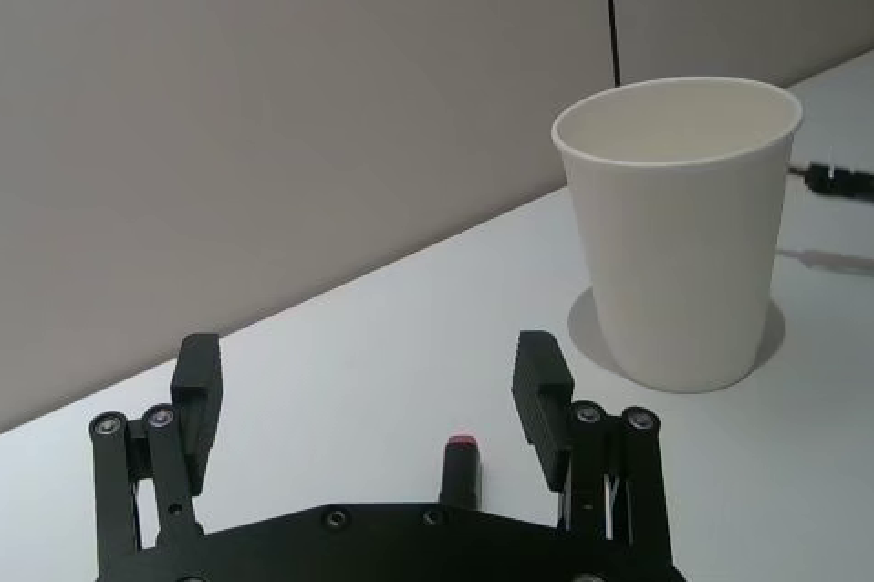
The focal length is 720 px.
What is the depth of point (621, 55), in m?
0.483
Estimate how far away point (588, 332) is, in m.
0.349
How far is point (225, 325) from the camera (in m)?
0.427
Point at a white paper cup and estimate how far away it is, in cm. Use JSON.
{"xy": [674, 234], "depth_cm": 26.0}
